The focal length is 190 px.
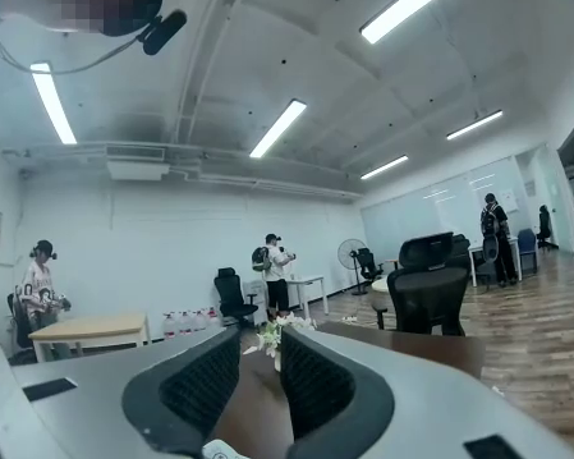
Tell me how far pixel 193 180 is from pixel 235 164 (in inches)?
41.08

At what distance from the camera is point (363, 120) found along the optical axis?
12.593 feet

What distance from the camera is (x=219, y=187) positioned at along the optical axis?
3.82 metres

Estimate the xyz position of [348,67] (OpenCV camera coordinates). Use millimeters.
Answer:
(1004, -2476, 2450)

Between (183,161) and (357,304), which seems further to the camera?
(357,304)

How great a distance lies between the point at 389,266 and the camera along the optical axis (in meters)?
5.03

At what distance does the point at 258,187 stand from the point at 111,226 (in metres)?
3.01

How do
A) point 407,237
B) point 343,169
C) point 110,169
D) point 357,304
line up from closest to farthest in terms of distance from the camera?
point 110,169 < point 357,304 < point 407,237 < point 343,169

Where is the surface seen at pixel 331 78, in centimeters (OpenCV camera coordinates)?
(77.2, -240.3, 265.7)

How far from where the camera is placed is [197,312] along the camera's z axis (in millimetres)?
2883

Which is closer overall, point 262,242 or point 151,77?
point 151,77

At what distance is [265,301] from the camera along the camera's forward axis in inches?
135.44

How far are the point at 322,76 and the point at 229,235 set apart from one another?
327.7cm

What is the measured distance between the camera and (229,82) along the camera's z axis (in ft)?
7.72

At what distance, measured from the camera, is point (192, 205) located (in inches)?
135.45

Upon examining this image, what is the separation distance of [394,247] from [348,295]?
186.6cm

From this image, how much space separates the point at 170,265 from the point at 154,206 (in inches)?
44.77

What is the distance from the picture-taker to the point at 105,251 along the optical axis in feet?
7.93

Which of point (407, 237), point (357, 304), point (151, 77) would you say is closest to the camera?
point (151, 77)

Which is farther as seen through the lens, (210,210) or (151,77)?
(210,210)

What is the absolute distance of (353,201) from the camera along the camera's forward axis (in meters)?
6.20

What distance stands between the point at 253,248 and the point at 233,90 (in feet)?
9.60

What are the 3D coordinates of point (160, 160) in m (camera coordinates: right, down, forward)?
(-1.993, -1.132, 2.605)
